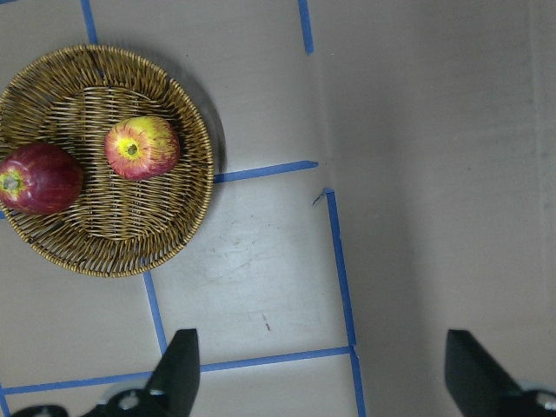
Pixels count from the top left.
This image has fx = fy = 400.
> Please tell me the depth of the surface at (168, 245) as seen from the camera. Measure in mm. Digits only.
454
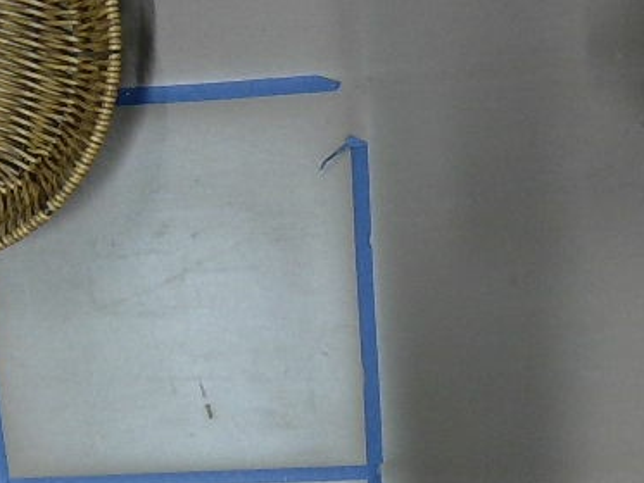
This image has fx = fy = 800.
> Please tell me the depth of the surface at (366, 332) as seen from the camera. Measure in mm. Digits only.
471
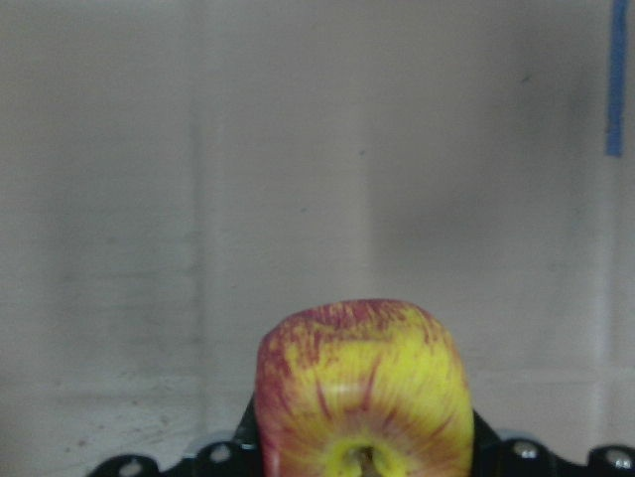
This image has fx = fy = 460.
> Please tell me the depth of the surface at (32, 77) as seen from the camera. Measure in mm. Digits only.
266
